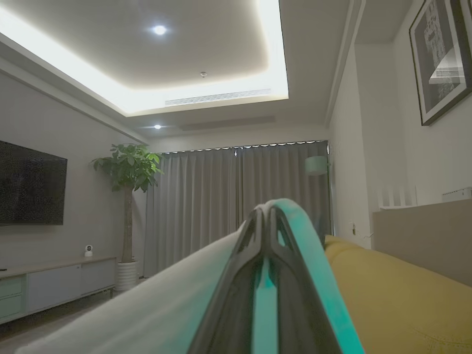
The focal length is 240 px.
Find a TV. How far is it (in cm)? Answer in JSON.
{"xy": [4, 182], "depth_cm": 200.2}
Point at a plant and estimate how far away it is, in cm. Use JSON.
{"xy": [129, 167], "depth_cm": 329.6}
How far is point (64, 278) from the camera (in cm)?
221.5
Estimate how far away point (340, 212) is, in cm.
285.9
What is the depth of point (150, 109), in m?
3.297
